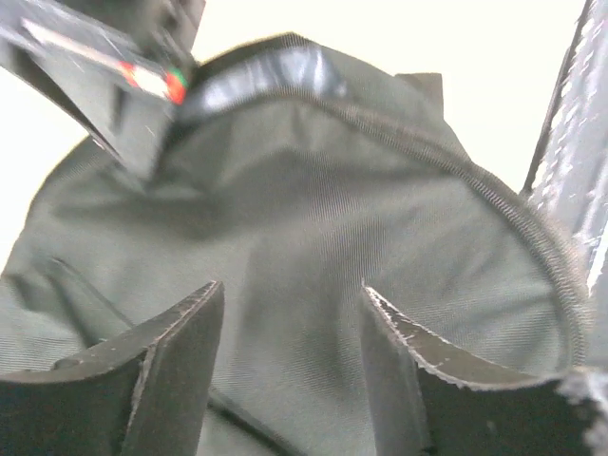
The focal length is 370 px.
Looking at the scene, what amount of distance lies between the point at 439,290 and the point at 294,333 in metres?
0.081

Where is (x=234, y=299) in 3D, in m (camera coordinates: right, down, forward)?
(-0.044, 0.039, 0.212)

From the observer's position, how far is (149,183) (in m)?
0.234

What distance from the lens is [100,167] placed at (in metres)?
0.232

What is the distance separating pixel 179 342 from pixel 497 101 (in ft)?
0.978

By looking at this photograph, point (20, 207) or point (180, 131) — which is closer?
point (180, 131)

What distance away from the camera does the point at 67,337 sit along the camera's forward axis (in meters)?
0.219

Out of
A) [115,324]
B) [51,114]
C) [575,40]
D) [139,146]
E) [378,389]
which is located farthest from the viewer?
[51,114]

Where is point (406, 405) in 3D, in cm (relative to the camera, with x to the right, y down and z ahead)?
(2.1, 3.9, 8.2)

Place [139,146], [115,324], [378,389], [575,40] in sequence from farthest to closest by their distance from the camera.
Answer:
[575,40] > [115,324] > [139,146] > [378,389]

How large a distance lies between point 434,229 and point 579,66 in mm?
209

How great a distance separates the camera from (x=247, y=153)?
232mm

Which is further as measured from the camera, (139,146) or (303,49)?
(303,49)

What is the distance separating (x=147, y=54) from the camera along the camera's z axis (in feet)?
0.425

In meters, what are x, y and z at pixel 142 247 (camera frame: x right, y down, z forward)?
(-0.103, 0.010, 0.225)

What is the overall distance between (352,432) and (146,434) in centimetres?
13.9

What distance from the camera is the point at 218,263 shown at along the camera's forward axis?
219mm

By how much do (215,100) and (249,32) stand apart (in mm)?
107

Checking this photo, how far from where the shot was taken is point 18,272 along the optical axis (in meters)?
0.225

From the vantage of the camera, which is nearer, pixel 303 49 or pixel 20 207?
pixel 303 49

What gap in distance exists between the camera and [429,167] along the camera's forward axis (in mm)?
202

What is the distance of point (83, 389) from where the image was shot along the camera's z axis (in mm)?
55

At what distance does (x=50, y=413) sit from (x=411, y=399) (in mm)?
64
